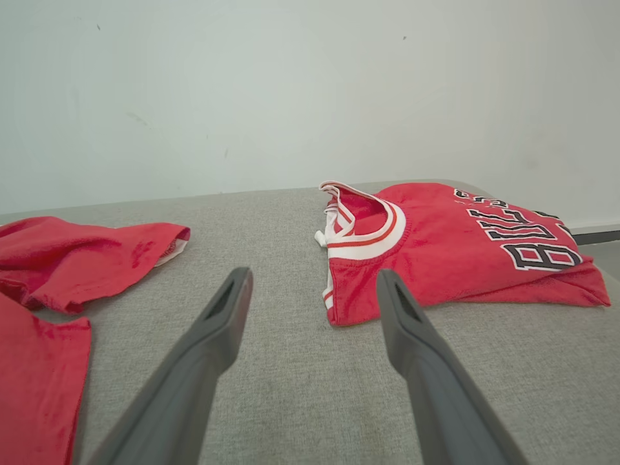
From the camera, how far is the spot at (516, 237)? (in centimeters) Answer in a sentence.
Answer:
It's roughly 26.1 cm from the lens.
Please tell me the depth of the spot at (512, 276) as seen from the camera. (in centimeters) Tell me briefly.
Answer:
Depth: 23.9 cm.
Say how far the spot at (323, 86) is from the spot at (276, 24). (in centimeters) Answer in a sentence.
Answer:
I get 13.6 cm.
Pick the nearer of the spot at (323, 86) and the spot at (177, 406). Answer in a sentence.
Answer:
The nearer one is the spot at (177, 406).
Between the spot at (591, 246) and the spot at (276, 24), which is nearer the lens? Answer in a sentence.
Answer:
The spot at (276, 24) is closer to the camera.
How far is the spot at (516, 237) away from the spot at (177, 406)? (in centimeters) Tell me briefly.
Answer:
Around 28.2 cm, point to point.
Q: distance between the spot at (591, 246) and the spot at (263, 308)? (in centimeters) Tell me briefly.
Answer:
Close to 121.5 cm.
